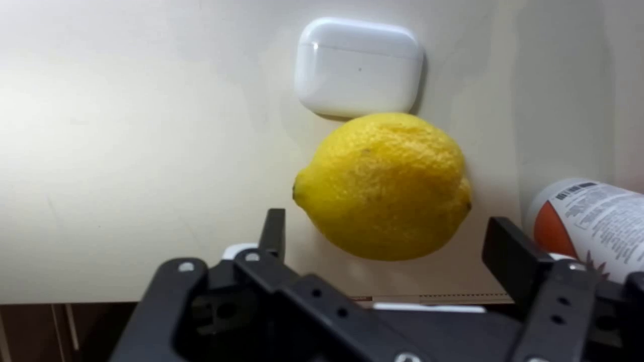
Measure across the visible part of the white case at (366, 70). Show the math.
Actual span: about 6.2 cm
Edge pixels: (296, 62), (423, 78)
Span in pixels = sqrt((423 - 296)^2 + (78 - 62)^2) = 128 px
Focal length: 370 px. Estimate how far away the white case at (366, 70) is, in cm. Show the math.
Distance from the camera = focal length * actual span / span in pixels = 370 * 6.2 / 128 = 17.9 cm
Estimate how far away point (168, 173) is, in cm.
20.1
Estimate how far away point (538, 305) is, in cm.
9.0
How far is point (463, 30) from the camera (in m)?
0.185
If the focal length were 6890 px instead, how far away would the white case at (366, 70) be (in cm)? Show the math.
Distance from the camera = focal length * actual span / span in pixels = 6890 * 6.2 / 128 = 333.7 cm
